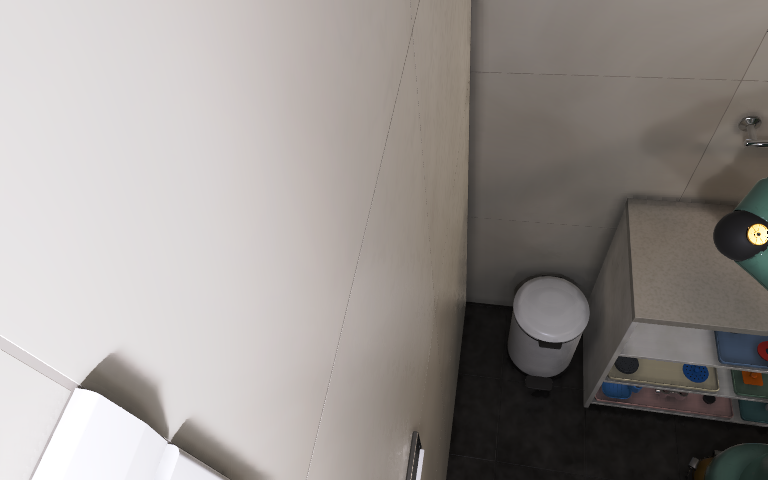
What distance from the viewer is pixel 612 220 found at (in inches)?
69.44

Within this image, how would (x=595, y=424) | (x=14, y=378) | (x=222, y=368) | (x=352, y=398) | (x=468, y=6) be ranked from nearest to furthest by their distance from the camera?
1. (x=14, y=378)
2. (x=222, y=368)
3. (x=352, y=398)
4. (x=468, y=6)
5. (x=595, y=424)

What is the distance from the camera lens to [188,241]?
7.08 inches

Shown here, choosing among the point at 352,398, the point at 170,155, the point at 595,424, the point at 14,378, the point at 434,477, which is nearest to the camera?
the point at 14,378

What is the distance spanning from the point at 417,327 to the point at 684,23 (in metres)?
0.900

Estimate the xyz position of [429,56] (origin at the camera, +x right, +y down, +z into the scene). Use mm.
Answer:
(54, -216, 674)

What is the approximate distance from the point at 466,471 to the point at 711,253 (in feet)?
3.562

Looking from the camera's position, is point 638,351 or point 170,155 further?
point 638,351

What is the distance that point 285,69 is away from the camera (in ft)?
0.805

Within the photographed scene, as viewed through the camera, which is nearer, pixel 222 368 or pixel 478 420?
pixel 222 368

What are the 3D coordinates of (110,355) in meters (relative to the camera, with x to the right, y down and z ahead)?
(-0.070, 0.030, 0.147)

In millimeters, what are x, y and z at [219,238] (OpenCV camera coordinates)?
(-57, -1, 200)

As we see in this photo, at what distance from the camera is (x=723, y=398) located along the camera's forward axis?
199.0 centimetres

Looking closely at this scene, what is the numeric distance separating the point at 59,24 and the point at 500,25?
49.79 inches

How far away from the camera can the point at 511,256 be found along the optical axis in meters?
2.033

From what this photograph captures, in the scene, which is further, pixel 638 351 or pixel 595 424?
pixel 595 424

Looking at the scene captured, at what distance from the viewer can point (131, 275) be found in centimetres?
15.3

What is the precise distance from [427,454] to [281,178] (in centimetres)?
100.8

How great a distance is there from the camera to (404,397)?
72.2cm

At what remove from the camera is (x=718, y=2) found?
44.69 inches

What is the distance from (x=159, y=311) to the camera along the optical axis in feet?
0.549

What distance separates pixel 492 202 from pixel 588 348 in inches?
28.42

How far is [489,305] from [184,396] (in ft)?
7.342
